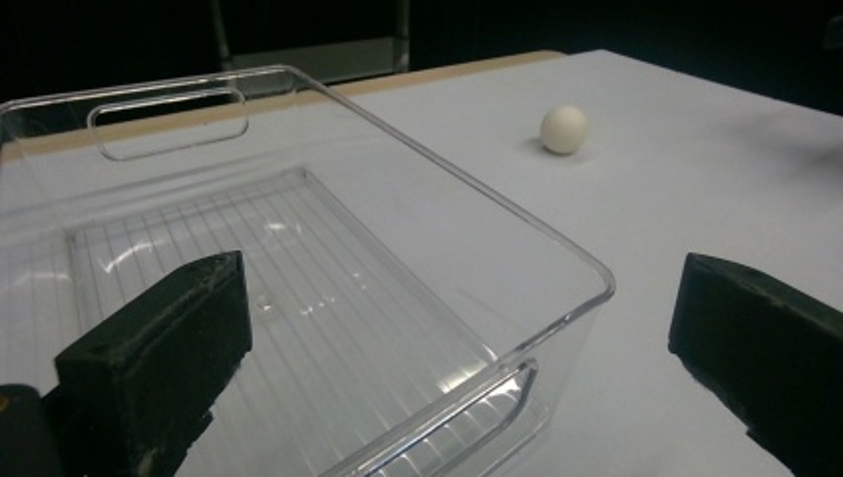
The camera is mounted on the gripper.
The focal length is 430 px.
(1) Looking at this image, is the white ball narrow enough for a gripper whose fingers open to 6.7 cm?
Solution: Yes.
(2) Compared with the tray at pixel (420, 289), is the white ball on the right or the left in the picture?
Solution: right
(3) As the frame is displayed, does the tray at pixel (420, 289) sit down or up from the white ball?
Solution: down
(4) Tell me whether the tray at pixel (420, 289) has to head closer to the camera or farther from the camera to reach the white ball.
Solution: farther
